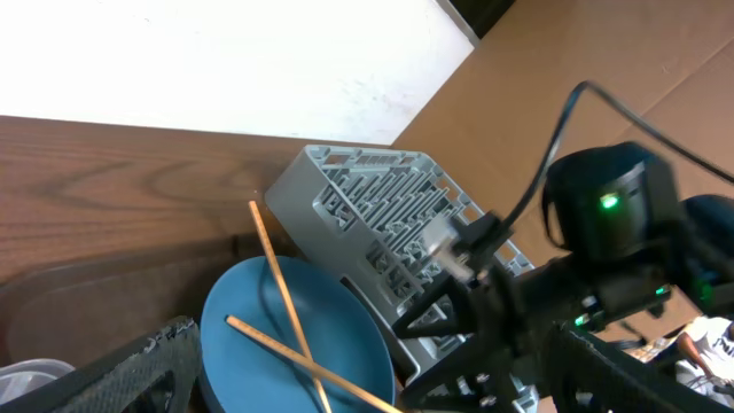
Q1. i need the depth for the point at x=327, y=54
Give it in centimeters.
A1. 63.0 cm

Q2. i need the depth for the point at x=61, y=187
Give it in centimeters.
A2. 35.2 cm

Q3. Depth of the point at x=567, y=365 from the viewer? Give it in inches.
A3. 3.3 in

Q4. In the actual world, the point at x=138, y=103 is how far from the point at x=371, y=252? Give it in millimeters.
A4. 341 mm

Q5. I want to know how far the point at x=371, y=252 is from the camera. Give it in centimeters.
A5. 46.5 cm

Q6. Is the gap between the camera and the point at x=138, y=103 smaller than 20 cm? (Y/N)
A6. N

